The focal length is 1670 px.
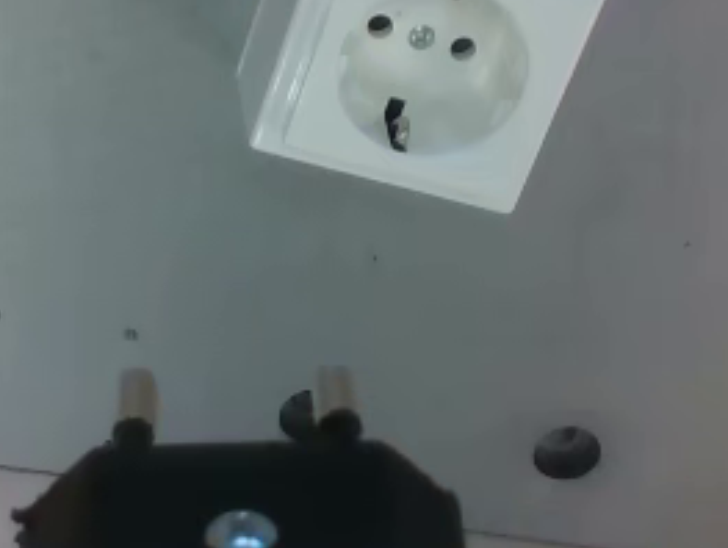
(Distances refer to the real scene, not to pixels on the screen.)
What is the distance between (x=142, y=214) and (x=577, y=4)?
12.7 centimetres

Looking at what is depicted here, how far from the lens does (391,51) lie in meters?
0.35

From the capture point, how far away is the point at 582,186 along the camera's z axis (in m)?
0.41

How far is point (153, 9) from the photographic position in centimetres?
37.7

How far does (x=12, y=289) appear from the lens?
16.17 inches

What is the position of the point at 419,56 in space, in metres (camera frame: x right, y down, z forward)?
(0.012, -0.045, 0.348)

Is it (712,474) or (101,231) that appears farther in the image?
(712,474)

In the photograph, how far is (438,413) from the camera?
439 mm

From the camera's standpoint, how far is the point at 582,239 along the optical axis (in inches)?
16.44

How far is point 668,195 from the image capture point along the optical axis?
413 millimetres

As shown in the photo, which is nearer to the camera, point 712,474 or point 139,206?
point 139,206

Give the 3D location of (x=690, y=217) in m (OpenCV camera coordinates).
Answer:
(0.079, -0.014, 0.417)

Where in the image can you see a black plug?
(239, 518)

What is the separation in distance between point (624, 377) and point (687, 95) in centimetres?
7.9

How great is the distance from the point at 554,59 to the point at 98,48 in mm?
110

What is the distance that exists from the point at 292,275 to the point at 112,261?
0.147 feet

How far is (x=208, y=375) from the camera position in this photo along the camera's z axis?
427 millimetres
